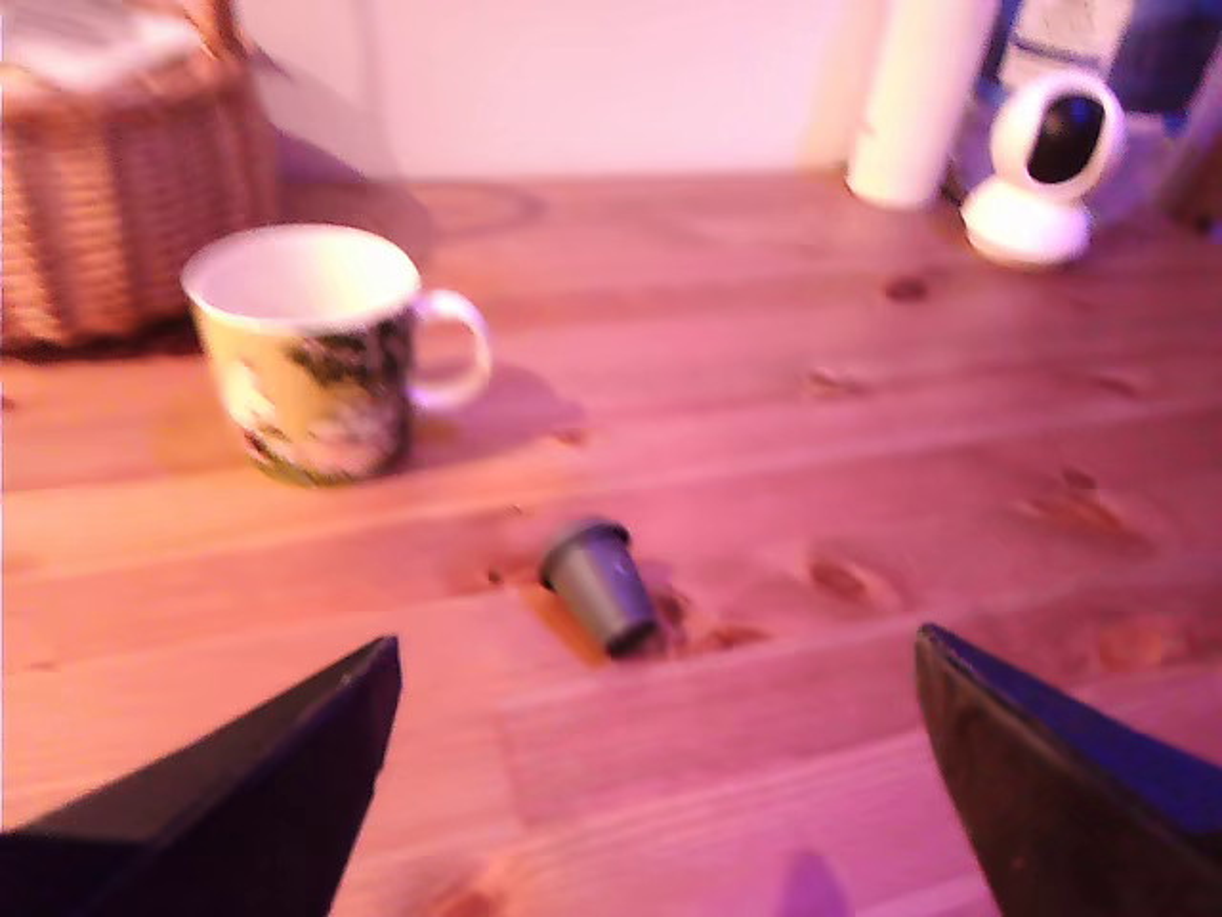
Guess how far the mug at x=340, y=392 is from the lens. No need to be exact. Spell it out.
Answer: Thirteen inches.
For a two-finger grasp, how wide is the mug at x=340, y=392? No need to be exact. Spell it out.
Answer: Four inches.
